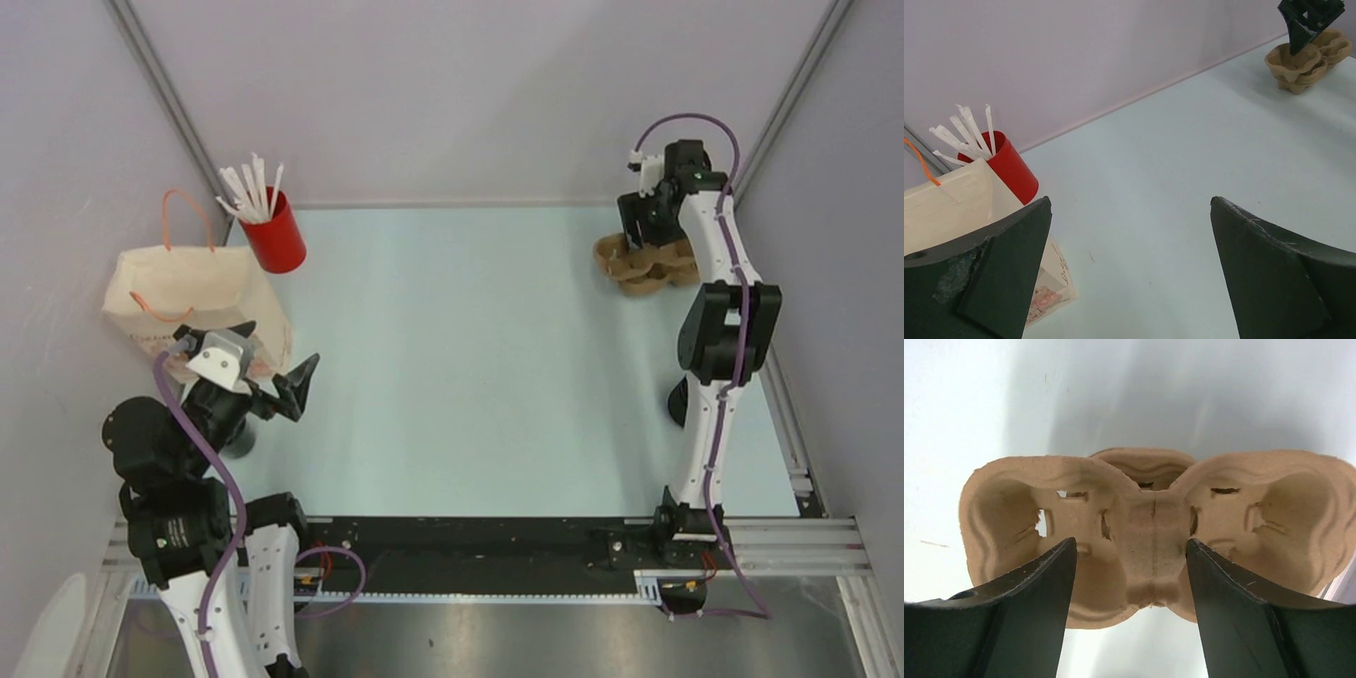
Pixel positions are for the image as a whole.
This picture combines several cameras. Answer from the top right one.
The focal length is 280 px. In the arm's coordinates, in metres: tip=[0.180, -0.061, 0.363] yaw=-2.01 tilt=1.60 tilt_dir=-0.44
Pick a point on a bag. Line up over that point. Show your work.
Bag: pixel (954, 205)
Going straight down, the gripper lands at: (1180, 336)
Error right in the image ≈ -0.272 m
Error up in the image ≈ 0.127 m
Image right, in the arm's axes = (cos(yaw), sin(yaw)) = (cos(-2.01), sin(-2.01)) = (-0.425, -0.905)
Image up, in the arm's axes = (-sin(yaw), cos(yaw)) = (0.905, -0.425)
Move = error right × image right + error up × image up = -0.272 × (-0.425, -0.905) + 0.127 × (0.905, -0.425) = (0.231, 0.192) m
Target = tip + move = (0.180, -0.061) + (0.231, 0.192) = (0.411, 0.131) m
Length of the move = √(0.231² + 0.192²) = 0.300 m
Already lined up (within 0.02 m)? 0.300 ≥ 0.02, so no
